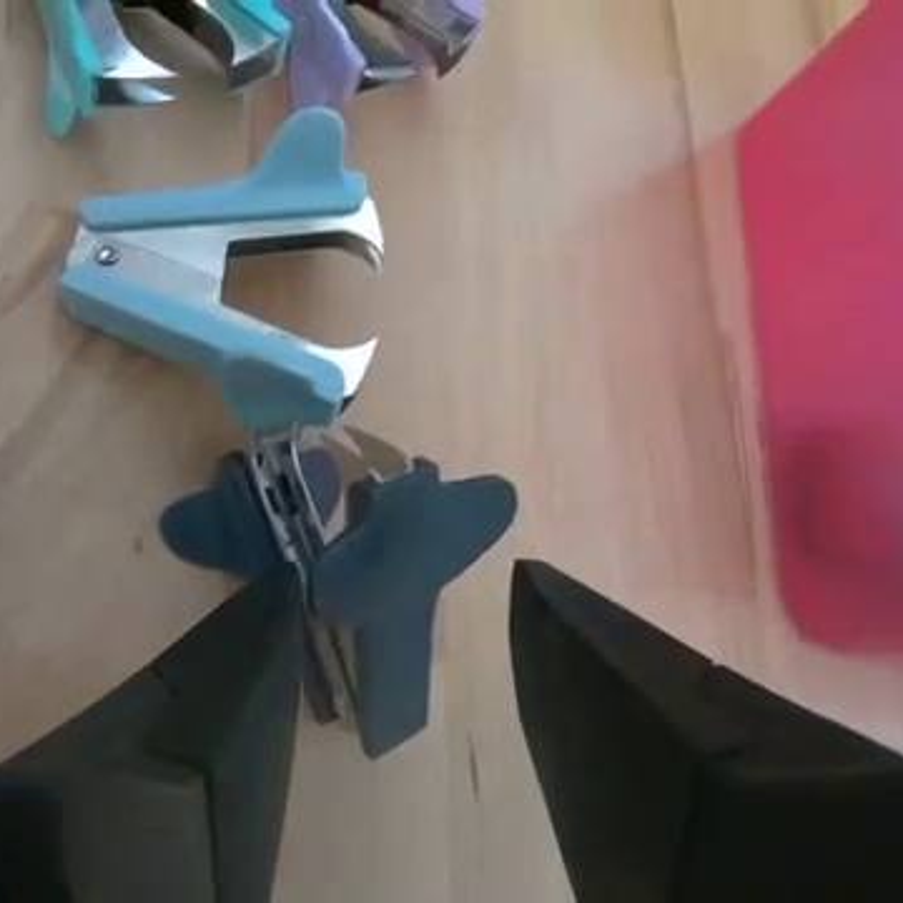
### In the left-right direction, how far is the pale blue staple remover seen at (156, 237) from the fingers, in centimetres? Digits only. Positive means right.
-4.2

### How far is the pale blue staple remover seen at (156, 237) from the tool's pointing line, up or down, in the wrist camera image, in centimetres? Digits only. Count down as positive.
-4.2

### how far do the fingers have to go forward to get to the pale blue staple remover seen at (156, 237)
(in centimetres) Digits only.
4.9

